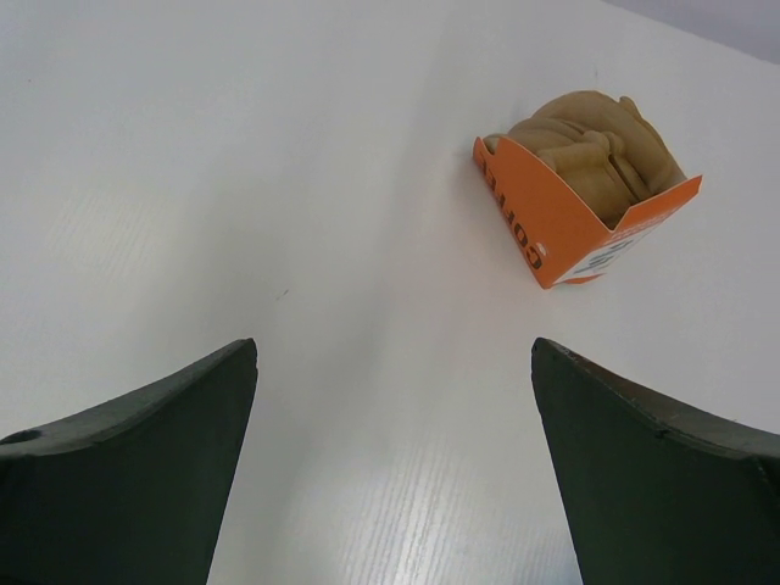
<question>how far do I still have to push forward to be even with the orange box at (542, 232)
Answer in mm. Leave out the unit.</question>
<answer>145</answer>
<question>Hey, is the filter at (597, 146) within 90 millimetres of your fingertips right now? Return a boolean.</question>
<answer>False</answer>
<question>Is the orange box at (542, 232) further left than the gripper is? Return a boolean.</question>
<answer>False</answer>
